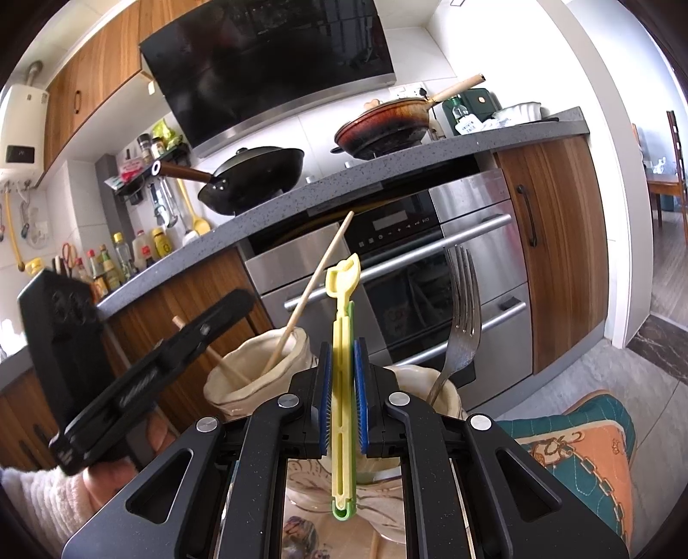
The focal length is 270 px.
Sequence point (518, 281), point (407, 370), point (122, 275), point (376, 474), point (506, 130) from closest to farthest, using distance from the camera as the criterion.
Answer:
1. point (376, 474)
2. point (407, 370)
3. point (506, 130)
4. point (518, 281)
5. point (122, 275)

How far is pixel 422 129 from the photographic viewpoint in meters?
0.668

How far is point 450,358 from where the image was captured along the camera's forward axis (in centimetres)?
11.9

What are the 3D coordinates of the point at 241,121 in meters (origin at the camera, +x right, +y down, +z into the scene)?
(-0.411, -0.650, 0.860)

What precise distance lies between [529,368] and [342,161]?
39.86 inches

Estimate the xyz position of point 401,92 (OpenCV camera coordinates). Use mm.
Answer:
(253, -844, 923)

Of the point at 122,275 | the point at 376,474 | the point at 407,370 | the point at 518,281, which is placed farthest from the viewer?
the point at 122,275

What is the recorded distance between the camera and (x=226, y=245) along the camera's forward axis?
462 millimetres

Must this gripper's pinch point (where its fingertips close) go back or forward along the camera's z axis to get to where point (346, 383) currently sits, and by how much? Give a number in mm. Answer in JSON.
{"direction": "back", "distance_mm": 23}

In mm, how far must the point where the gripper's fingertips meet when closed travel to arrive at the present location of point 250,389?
56

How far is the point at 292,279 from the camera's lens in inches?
20.33

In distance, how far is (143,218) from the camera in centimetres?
95.6

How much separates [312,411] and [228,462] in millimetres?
32

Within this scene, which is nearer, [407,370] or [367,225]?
[407,370]

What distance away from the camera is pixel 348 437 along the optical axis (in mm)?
92

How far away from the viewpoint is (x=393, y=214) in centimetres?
50.1

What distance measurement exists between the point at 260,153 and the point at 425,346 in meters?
0.643

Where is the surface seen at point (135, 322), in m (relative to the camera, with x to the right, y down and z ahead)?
(-0.529, 0.098, 0.512)

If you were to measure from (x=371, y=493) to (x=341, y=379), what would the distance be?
0.061 meters

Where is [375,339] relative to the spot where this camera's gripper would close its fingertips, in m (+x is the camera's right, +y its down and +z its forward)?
(0.066, 0.083, 0.433)

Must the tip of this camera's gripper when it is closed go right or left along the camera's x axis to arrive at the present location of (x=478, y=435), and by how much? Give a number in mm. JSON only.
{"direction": "right", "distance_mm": 38}

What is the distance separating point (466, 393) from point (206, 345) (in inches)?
27.10

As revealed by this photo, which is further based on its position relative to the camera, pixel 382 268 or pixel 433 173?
pixel 433 173

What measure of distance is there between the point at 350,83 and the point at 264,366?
3.632 ft

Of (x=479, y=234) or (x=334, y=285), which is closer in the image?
(x=334, y=285)

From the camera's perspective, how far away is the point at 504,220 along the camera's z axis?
46.5 centimetres

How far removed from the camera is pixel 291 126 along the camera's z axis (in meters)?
0.949
